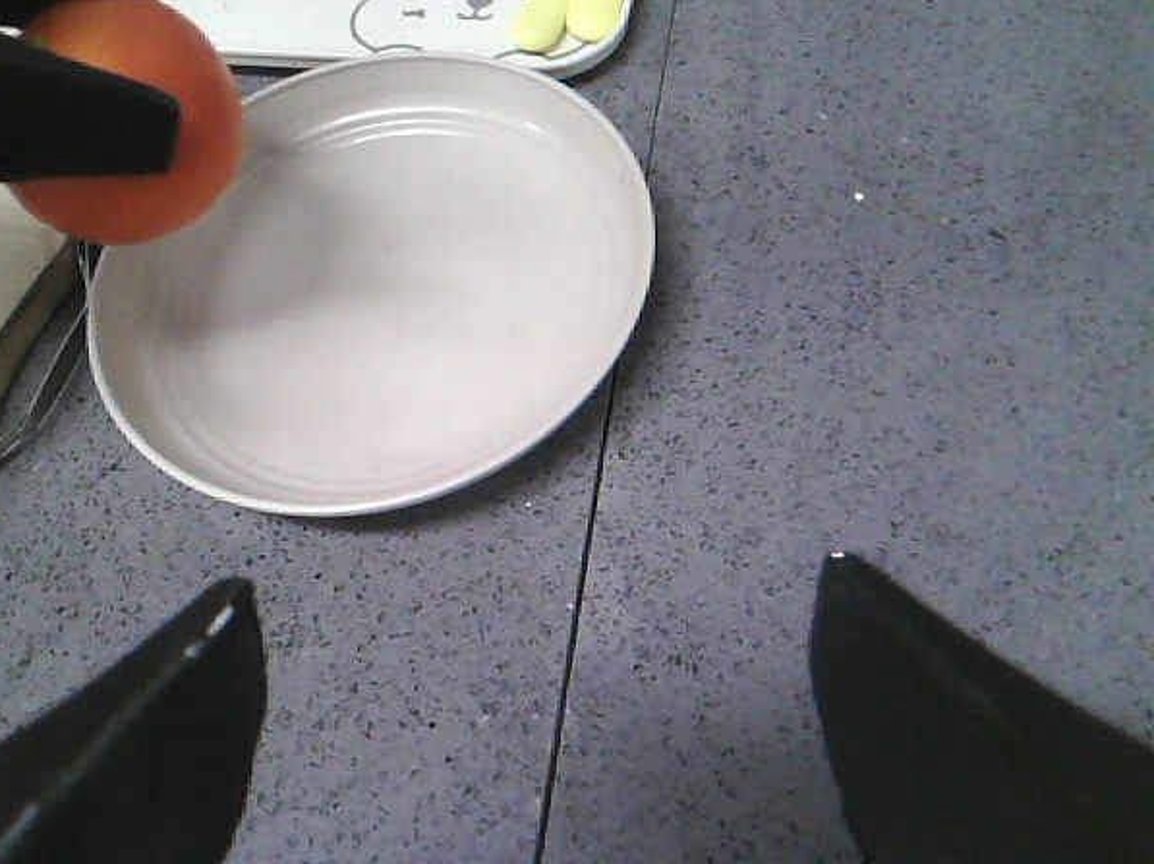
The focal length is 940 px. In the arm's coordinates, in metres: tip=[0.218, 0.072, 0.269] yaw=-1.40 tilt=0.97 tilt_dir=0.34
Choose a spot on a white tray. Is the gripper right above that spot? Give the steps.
White tray: at (288, 2)
Going straight down, the gripper lands at: (692, 827)
Error right in the image ~ -0.141 m
Error up in the image ~ 0.352 m
Image right, in the arm's axes = (cos(yaw), sin(yaw)) = (cos(-1.40), sin(-1.40)) = (0.170, -0.985)
Image up, in the arm's axes = (-sin(yaw), cos(yaw)) = (0.985, 0.170)
Move = error right * image right + error up * image up = -0.141 * (0.170, -0.985) + 0.352 * (0.985, 0.170) = (0.323, 0.199) m
Target = tip + move = (0.218, 0.072) + (0.323, 0.199) = (0.541, 0.271) m
Length of the move = sqrt(0.323**2 + 0.199**2) = 0.379 m
Lined up (within 0.02 m)? 0.379 >= 0.02, so no
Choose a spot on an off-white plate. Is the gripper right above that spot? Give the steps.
Off-white plate: at (408, 288)
Going straight down, the gripper lands at: (692, 827)
Error right in the image ~ -0.079 m
Error up in the image ~ 0.179 m
Image right, in the arm's axes = (cos(yaw), sin(yaw)) = (cos(-1.40), sin(-1.40)) = (0.170, -0.985)
Image up, in the arm's axes = (-sin(yaw), cos(yaw)) = (0.985, 0.170)
Move = error right * image right + error up * image up = -0.079 * (0.170, -0.985) + 0.179 * (0.985, 0.170) = (0.163, 0.108) m
Target = tip + move = (0.218, 0.072) + (0.163, 0.108) = (0.381, 0.180) m
Length of the move = sqrt(0.163**2 + 0.108**2) = 0.196 m
Lined up (within 0.02 m)? 0.196 >= 0.02, so no
